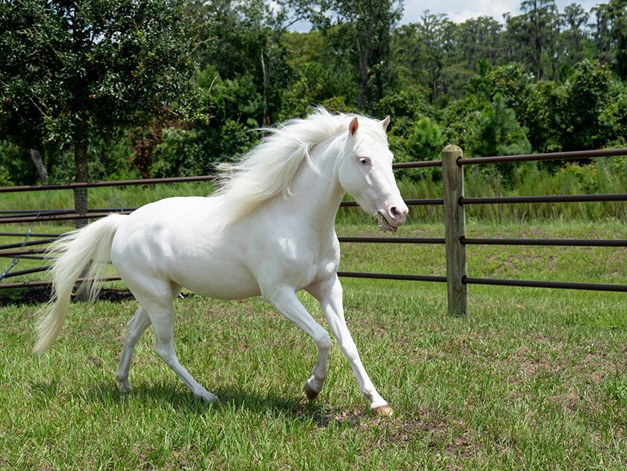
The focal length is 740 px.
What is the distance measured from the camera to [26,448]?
3733mm

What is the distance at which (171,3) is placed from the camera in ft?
31.6

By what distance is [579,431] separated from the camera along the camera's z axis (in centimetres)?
350

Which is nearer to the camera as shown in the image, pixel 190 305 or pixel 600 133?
pixel 190 305

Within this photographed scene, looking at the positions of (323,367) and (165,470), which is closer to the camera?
(165,470)

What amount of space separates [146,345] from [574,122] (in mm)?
17320

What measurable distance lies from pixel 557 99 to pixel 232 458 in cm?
1962

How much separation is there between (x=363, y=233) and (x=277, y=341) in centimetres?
874

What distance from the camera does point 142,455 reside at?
3.56 m

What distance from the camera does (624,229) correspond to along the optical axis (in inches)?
471

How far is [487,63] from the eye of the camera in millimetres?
35761

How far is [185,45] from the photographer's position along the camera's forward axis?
968 cm

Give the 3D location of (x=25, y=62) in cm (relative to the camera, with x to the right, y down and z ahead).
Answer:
(-350, -211, 914)

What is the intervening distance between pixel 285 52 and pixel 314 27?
6501 mm

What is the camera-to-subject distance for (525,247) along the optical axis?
41.5 feet

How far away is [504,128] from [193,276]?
17.5m

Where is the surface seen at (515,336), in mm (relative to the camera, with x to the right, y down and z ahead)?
(1574, 789, 5696)

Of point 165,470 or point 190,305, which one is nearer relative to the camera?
point 165,470

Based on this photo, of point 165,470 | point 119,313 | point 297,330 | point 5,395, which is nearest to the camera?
point 165,470

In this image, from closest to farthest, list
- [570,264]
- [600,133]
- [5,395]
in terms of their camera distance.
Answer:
1. [5,395]
2. [570,264]
3. [600,133]

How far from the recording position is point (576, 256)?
447 inches

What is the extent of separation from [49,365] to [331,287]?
2.45 m

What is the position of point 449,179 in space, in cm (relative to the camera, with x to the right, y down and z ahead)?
(128, -53, 690)
